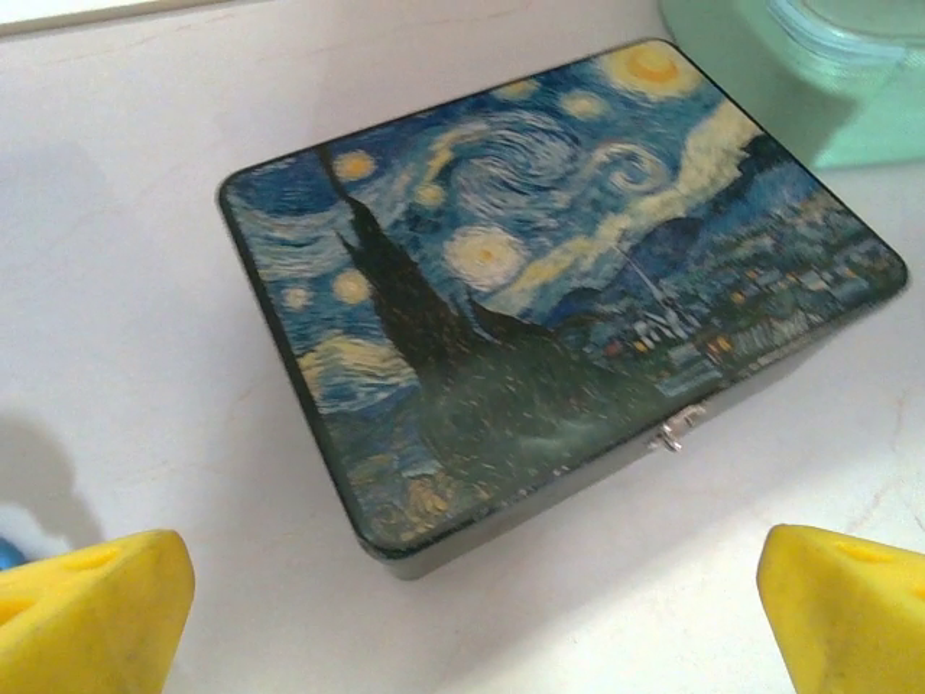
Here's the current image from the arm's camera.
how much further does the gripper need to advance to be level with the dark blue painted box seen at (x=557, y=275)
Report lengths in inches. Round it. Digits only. 6
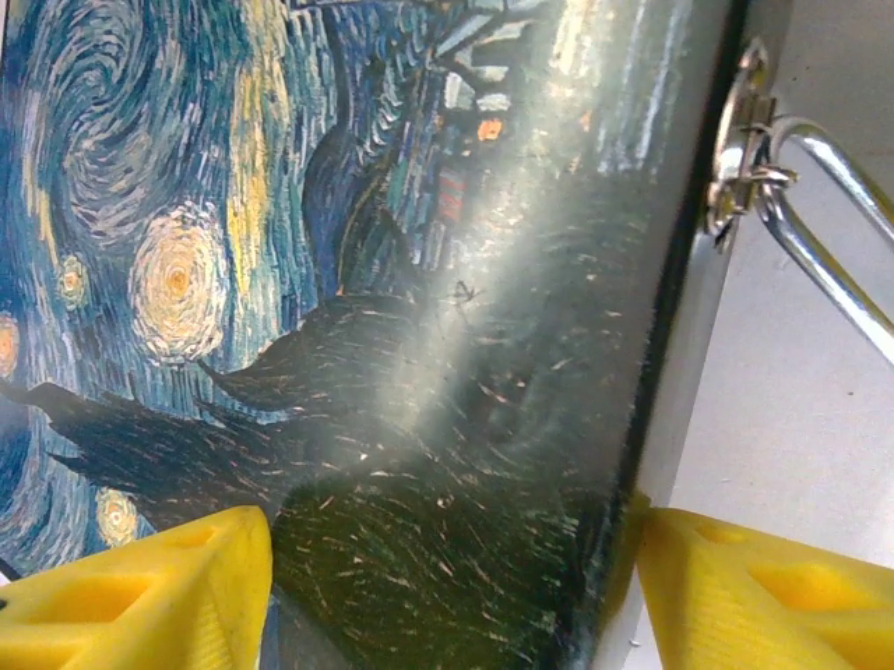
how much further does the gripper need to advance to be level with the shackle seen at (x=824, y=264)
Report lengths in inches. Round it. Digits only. 2
